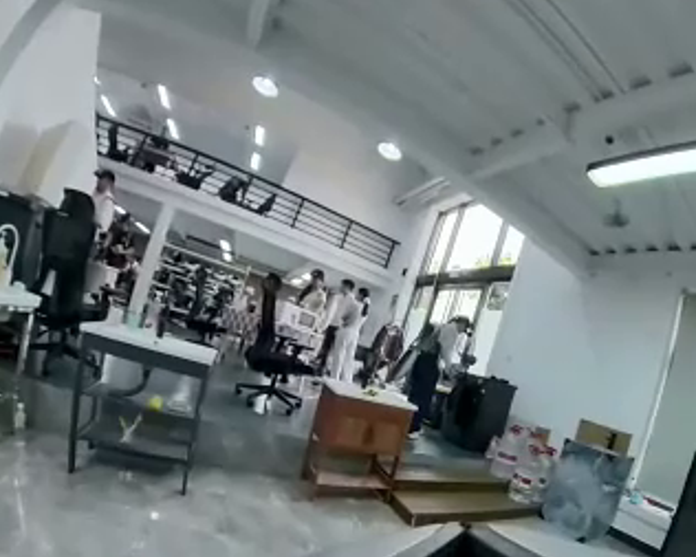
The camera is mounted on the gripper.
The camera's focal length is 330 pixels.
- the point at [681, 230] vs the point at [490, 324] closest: point at [681, 230]
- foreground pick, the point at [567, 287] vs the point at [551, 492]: point at [551, 492]
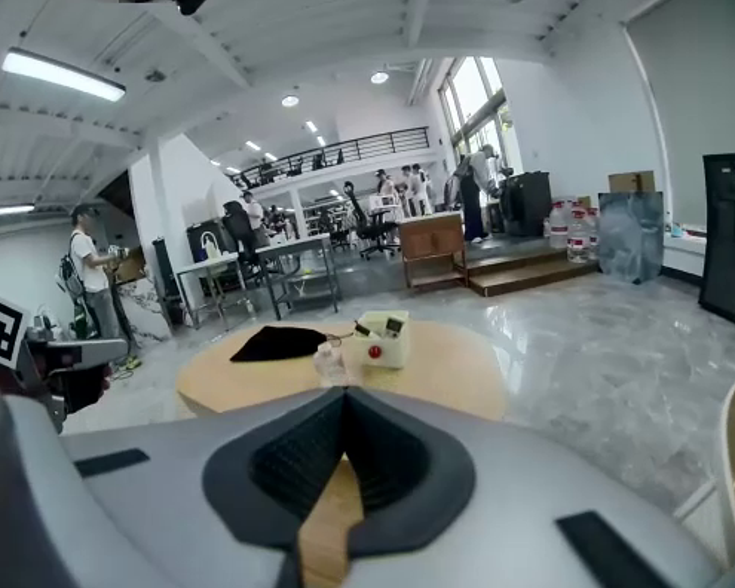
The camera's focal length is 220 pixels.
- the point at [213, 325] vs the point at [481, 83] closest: point at [213, 325]
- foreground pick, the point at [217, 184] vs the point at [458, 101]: point at [217, 184]
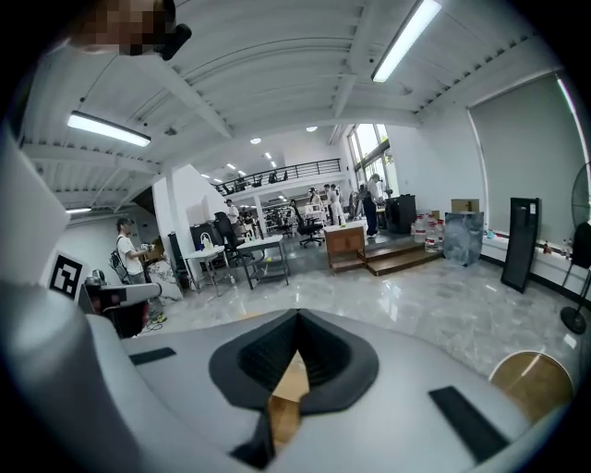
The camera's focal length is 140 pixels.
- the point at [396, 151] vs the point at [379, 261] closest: point at [379, 261]
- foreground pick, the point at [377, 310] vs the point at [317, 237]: point at [377, 310]
